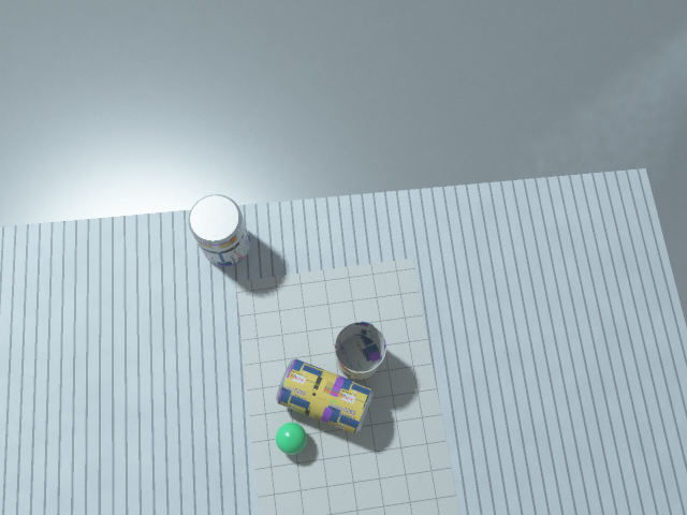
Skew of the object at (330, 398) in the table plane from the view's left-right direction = 21°
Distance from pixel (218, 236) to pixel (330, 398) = 266mm
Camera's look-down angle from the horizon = 72°
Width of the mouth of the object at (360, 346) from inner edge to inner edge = 67mm
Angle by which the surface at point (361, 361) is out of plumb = 90°
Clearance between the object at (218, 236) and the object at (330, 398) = 175mm
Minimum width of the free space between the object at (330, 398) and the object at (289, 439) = 15mm
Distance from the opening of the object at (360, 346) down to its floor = 77mm
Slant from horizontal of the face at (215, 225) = 0°
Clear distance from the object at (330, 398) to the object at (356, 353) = 6mm
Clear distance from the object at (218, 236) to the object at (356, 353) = 192mm
